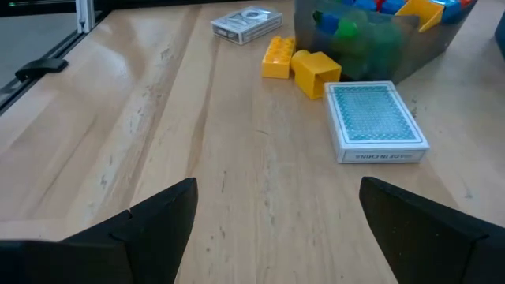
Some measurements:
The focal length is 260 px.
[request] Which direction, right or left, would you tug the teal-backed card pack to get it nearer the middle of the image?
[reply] Left.
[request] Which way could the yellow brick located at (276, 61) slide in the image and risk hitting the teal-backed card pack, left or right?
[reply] Right.
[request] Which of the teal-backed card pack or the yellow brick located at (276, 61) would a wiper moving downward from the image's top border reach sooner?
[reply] The yellow brick.
